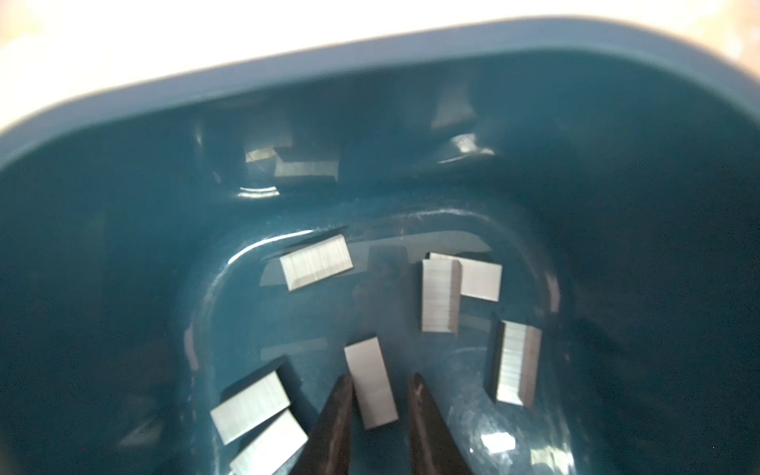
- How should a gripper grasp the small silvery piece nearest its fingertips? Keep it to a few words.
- Gently, across its narrow width.
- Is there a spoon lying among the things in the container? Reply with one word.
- No
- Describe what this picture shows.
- The view looks down into a dark blue bin with rounded corners and a shiny surface. Several small silvery, rectangular pieces are scattered across its floor, some of them touching. The tips of a dark gripper reach in from the bottom edge, close to one of the pieces.
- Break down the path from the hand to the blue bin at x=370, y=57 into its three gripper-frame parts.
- Left: 0 millimeters, up: 92 millimeters, back: 11 millimeters.
